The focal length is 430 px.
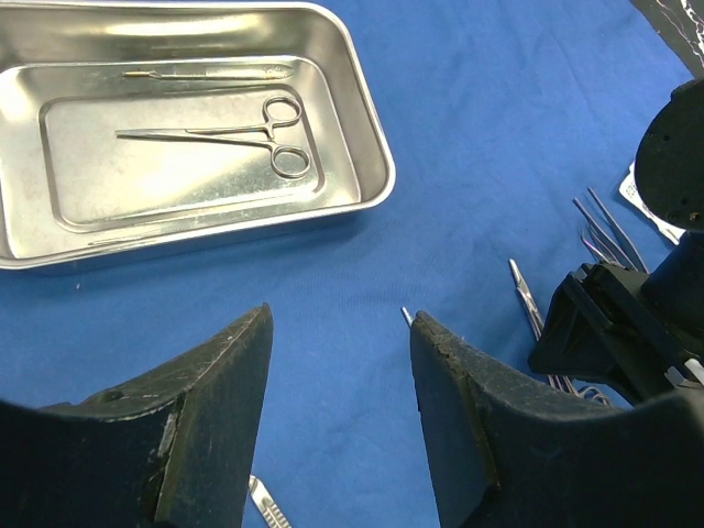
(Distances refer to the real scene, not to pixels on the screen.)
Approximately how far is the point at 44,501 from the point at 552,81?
0.480m

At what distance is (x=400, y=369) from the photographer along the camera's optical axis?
288mm

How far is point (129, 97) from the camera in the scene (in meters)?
0.291

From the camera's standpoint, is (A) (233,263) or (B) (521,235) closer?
(A) (233,263)

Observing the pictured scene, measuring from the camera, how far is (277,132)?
0.315m

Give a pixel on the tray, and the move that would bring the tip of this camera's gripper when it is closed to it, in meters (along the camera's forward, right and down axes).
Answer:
(380,165), offset (0.142, 0.026, -0.087)

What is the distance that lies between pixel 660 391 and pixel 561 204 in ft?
0.642

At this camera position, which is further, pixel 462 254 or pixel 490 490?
pixel 462 254

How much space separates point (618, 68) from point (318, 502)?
50.0 cm

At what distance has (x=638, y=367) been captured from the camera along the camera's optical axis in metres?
0.226

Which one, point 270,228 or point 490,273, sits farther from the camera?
point 490,273

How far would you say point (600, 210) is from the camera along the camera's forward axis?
1.251ft

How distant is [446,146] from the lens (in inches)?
13.89

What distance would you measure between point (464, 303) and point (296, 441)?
0.153 m

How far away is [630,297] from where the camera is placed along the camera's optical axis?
0.231 m

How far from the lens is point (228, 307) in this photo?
268mm

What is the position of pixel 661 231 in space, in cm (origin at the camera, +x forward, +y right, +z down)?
(39.0, 29.1, -3.2)

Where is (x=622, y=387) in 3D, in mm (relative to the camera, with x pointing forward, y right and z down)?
(247, 161, 70)
